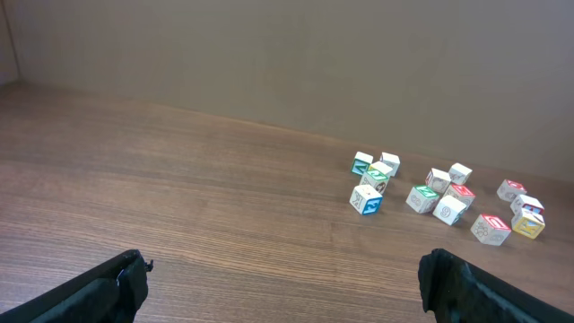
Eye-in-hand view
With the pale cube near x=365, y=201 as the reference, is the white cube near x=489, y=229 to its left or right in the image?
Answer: Right
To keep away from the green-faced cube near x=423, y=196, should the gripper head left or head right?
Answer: Left
